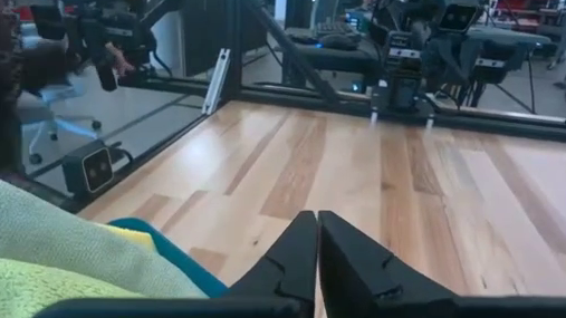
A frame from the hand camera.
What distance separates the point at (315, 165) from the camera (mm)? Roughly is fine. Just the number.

525

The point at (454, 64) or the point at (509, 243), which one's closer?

point at (509, 243)

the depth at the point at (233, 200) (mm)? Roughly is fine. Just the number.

429

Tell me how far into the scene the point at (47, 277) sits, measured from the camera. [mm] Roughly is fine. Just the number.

167

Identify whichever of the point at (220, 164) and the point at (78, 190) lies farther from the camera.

point at (220, 164)

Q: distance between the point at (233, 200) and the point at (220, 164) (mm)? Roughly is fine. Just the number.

97

